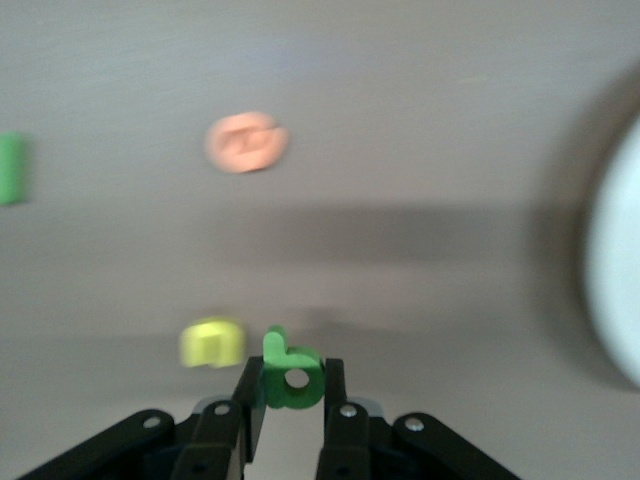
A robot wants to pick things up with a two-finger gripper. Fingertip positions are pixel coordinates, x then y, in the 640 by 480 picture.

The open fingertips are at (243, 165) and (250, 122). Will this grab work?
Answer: No

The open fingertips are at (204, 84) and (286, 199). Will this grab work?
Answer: Yes

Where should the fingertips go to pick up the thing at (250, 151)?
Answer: [[239, 193], [254, 92]]

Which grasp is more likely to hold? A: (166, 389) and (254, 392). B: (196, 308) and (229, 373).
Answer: B

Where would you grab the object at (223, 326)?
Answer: [[168, 335], [258, 343]]

